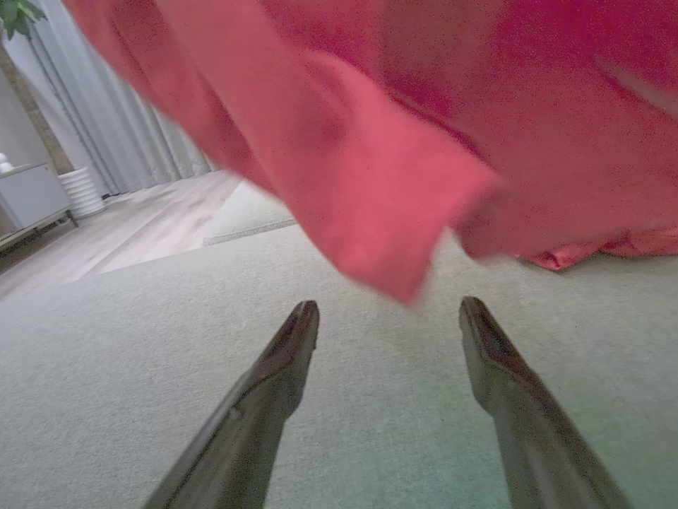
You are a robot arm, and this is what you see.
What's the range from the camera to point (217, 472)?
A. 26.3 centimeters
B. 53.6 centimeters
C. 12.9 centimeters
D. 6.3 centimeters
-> D.
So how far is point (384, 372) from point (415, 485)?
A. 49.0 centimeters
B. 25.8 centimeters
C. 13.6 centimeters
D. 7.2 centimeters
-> D.
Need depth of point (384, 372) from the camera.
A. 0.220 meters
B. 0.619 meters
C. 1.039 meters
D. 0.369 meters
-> A.
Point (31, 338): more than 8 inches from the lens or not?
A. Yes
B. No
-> A.
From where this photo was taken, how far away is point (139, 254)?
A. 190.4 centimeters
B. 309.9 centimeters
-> A.
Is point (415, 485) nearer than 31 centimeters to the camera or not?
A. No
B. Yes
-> B.
